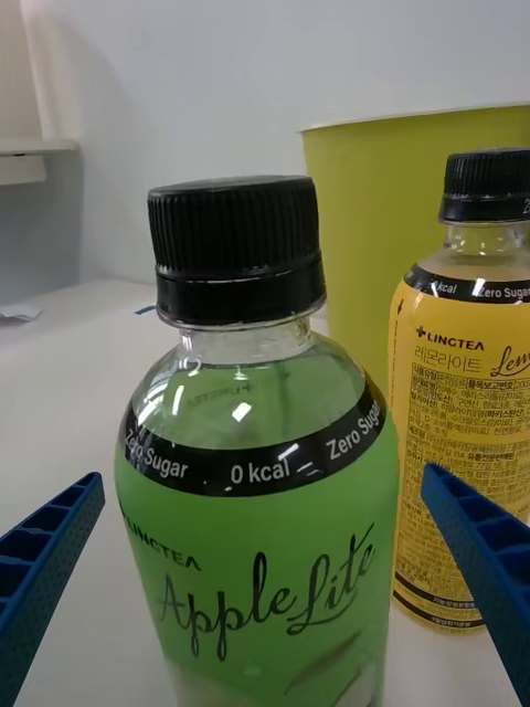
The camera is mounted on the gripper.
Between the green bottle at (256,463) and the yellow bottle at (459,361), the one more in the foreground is the green bottle.
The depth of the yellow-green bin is 28.8 cm.
